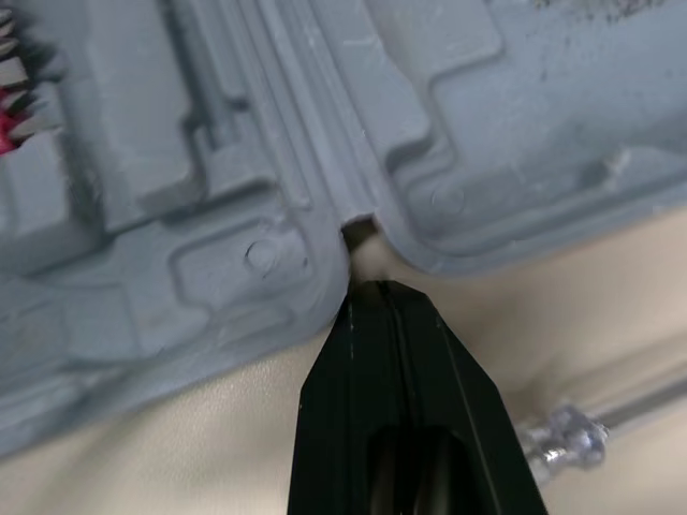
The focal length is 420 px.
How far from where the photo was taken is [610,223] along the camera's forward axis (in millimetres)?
88

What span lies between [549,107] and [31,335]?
131 millimetres

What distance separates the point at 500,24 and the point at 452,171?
0.041m

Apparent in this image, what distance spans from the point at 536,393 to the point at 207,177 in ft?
0.294

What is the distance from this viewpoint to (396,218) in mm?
87

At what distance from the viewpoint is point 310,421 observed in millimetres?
60

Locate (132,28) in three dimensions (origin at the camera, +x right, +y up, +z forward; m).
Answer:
(-0.049, 0.054, 0.097)

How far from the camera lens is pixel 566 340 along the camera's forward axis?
0.316ft

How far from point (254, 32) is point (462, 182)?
58 mm

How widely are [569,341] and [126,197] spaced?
0.108 m

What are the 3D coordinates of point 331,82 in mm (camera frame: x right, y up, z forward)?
(-2, 39, 92)

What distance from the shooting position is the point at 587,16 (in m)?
0.104

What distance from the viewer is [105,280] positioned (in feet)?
0.309

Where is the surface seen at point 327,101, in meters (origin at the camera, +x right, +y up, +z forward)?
(-0.003, 0.034, 0.091)

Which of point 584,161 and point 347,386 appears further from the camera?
point 584,161

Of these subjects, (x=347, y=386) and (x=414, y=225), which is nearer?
(x=347, y=386)

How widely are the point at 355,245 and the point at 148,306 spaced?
0.157ft

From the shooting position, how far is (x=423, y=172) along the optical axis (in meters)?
0.094

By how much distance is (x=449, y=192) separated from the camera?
93 millimetres

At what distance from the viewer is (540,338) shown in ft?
0.314

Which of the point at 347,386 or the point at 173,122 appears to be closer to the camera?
the point at 347,386
